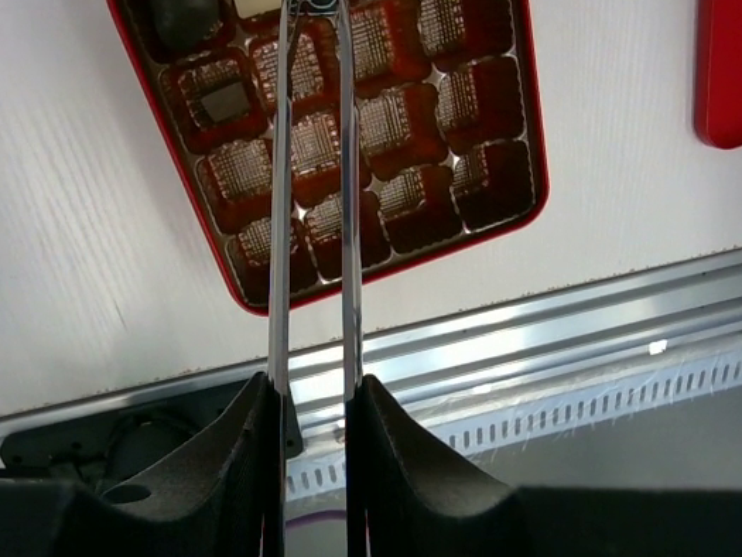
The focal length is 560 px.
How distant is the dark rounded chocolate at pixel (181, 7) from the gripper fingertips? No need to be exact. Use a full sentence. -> The straight-line distance between the gripper tips and the dark rounded chocolate at pixel (181, 7) is 21 cm.
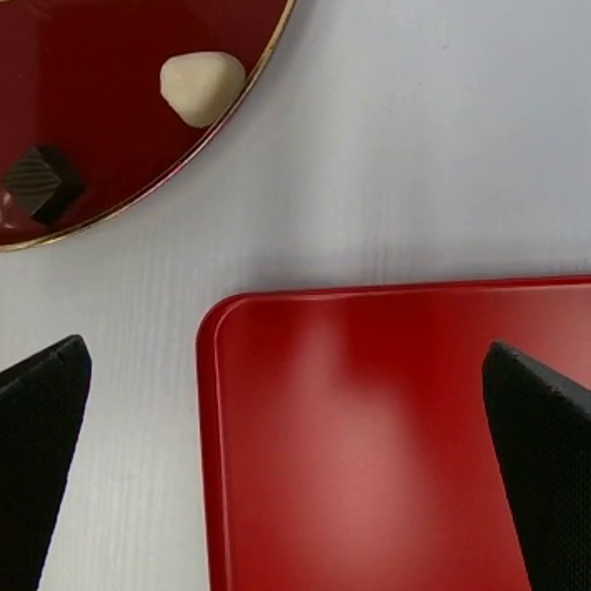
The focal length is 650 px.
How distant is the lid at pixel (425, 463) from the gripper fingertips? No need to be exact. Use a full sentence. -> The straight-line distance between the gripper tips and the lid at pixel (425, 463) is 14 cm.
